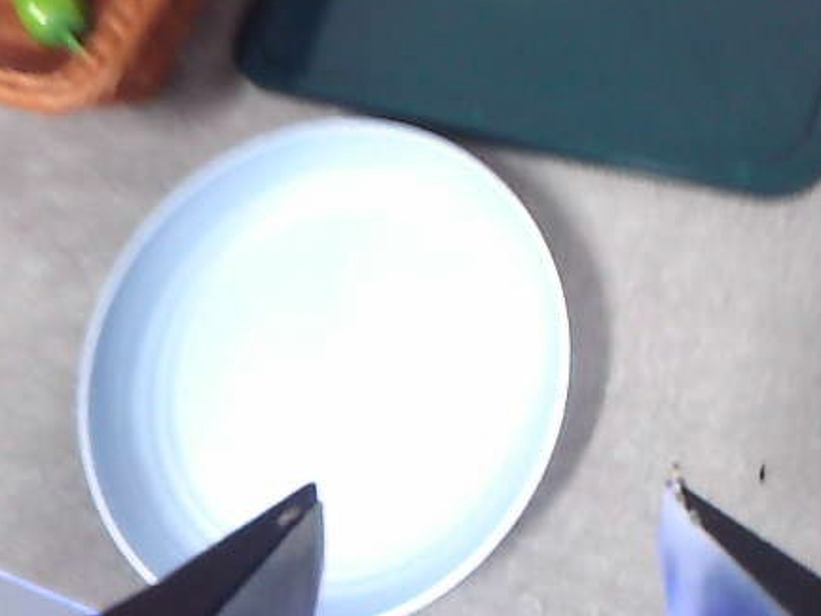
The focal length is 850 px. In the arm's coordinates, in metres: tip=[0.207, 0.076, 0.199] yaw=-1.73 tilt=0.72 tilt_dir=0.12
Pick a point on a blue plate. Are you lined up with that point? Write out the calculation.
Blue plate: pixel (328, 364)
Spot straight below the gripper: (617, 589)
Error right in the image ≈ -0.113 m
Error up in the image ≈ 0.087 m
Image right, in the arm's axes = (cos(yaw), sin(yaw)) = (cos(-1.73), sin(-1.73)) = (-0.159, -0.987)
Image up, in the arm's axes = (-sin(yaw), cos(yaw)) = (0.987, -0.159)
Move = error right × image right + error up × image up = -0.113 × (-0.159, -0.987) + 0.087 × (0.987, -0.159) = (0.104, 0.098) m
New position = tip + move = (0.207, 0.076) + (0.104, 0.098) = (0.311, 0.174) m
Length of the move = √(0.104² + 0.098²) = 0.143 m
Lined up (within 0.02 m)? 0.143 ≥ 0.02, so no
